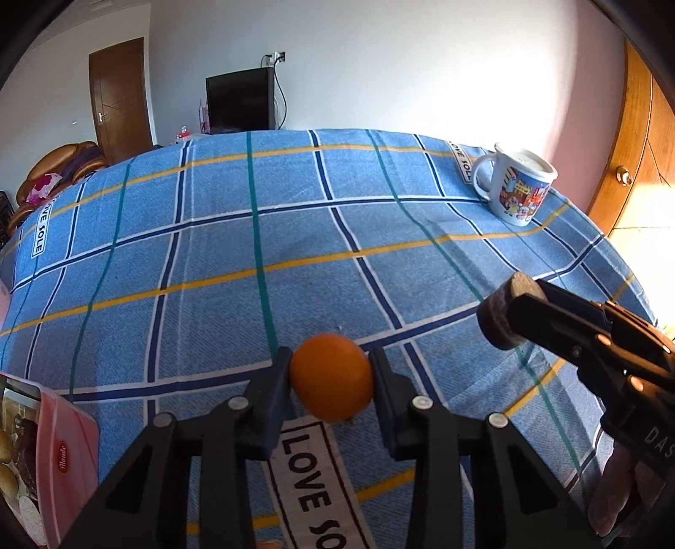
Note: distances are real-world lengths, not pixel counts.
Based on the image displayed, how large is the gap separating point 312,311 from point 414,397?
0.323ft

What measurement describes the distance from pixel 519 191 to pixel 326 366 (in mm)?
327

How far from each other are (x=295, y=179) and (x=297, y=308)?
0.159 meters

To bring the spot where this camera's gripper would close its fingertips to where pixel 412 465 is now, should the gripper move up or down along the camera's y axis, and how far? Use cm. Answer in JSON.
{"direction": "down", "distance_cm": 5.2}

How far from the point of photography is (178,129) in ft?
7.450

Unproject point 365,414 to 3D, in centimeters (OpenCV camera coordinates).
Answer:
(1.8, 6.5, 12.1)

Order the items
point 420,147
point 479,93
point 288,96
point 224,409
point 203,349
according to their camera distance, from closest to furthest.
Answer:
point 224,409
point 203,349
point 420,147
point 479,93
point 288,96

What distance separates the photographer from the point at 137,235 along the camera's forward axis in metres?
0.200

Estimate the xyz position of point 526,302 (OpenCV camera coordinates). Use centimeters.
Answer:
(8.4, 0.6, 8.7)

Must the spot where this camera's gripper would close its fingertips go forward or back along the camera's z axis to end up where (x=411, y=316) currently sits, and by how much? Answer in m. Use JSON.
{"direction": "forward", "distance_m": 0.036}

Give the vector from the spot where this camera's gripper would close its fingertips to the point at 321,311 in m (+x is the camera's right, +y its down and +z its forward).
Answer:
(-0.005, -0.020, 0.035)

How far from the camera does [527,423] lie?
0.109 metres

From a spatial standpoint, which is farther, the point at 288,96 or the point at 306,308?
the point at 288,96

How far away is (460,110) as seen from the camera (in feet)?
2.502

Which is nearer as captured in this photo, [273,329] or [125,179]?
[273,329]

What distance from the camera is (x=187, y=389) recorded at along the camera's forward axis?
0.118 metres

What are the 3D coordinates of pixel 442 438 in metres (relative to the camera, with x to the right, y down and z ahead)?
(0.032, 0.042, 0.059)

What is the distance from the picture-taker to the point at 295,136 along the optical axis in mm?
268

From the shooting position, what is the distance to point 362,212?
0.831ft

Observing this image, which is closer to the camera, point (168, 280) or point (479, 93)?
point (168, 280)

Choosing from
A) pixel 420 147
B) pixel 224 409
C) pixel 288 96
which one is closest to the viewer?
pixel 224 409

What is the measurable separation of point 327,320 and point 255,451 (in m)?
0.104

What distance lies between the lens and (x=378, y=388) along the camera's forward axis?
0.094 m

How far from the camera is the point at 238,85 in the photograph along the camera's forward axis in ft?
3.758

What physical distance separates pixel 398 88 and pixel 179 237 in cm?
114.7

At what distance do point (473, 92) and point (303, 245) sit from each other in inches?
41.29

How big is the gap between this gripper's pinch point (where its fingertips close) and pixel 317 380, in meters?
0.035
